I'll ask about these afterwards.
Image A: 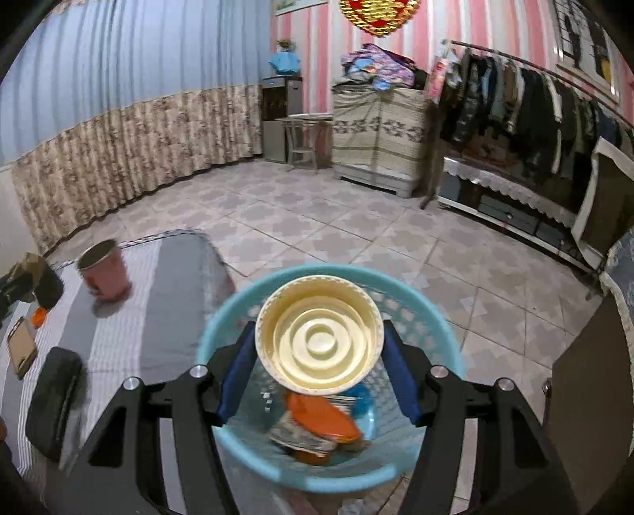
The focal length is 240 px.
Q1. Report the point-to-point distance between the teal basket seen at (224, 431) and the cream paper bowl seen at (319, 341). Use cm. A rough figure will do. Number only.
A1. 11

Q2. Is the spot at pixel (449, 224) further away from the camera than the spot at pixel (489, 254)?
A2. yep

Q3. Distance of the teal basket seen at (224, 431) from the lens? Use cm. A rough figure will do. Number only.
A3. 14

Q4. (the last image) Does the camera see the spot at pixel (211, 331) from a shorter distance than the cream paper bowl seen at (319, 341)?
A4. nope

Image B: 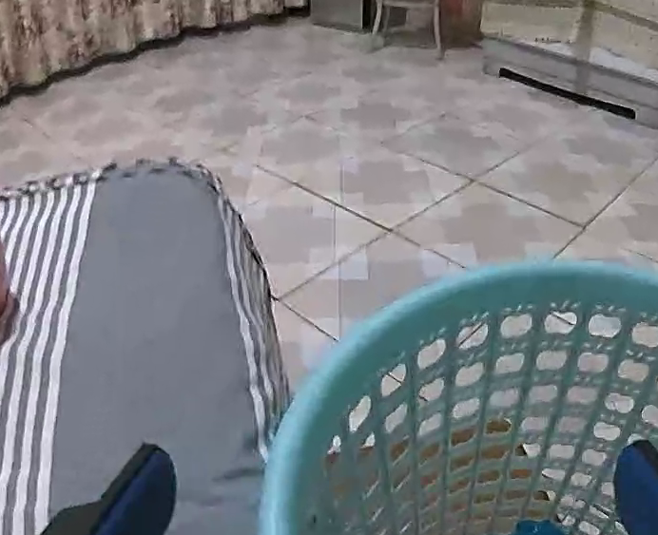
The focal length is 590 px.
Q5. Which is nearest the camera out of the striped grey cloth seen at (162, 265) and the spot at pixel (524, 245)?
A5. striped grey cloth seen at (162, 265)

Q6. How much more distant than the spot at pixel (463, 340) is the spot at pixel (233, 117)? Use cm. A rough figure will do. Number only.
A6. 151

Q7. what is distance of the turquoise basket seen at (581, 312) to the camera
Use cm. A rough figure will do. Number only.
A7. 26

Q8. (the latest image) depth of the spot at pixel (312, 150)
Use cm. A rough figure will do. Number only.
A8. 154

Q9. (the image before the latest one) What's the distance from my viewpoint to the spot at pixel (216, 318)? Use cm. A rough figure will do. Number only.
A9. 23

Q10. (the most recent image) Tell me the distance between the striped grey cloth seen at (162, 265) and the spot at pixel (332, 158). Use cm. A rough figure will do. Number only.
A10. 121

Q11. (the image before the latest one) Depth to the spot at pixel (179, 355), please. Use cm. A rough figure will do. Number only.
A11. 21

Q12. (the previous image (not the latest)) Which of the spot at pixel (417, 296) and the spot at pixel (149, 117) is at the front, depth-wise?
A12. spot at pixel (417, 296)

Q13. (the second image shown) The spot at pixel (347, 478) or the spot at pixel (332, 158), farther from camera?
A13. spot at pixel (332, 158)

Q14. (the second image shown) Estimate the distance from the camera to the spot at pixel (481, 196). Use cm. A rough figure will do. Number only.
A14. 130

